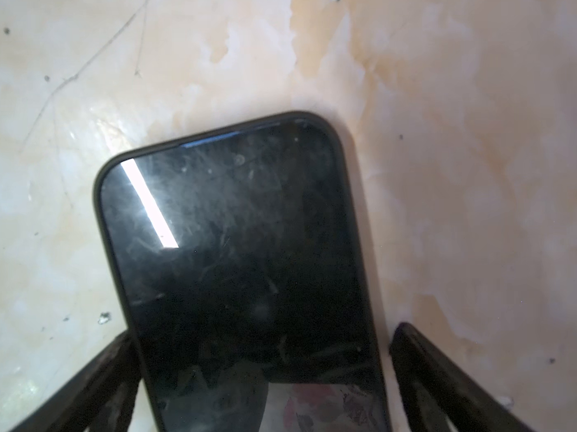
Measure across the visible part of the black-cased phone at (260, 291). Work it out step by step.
Physical size ~ 7.6 cm
Opposite edges: (126, 316), (364, 273)
Apparent size = sqrt((364 - 126)**2 + (316 - 273)**2) = 242 px
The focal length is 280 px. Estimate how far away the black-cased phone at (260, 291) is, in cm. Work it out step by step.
Depth = focal length * physical size / apparent size = 280 * 7.6 / 242 = 8.8 cm
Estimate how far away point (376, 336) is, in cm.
9.6
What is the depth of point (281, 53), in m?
0.087
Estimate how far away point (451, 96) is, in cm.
8.8
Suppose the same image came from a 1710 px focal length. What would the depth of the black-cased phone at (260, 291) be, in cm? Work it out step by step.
Depth = focal length * physical size / apparent size = 1710 * 7.6 / 242 = 53.7 cm
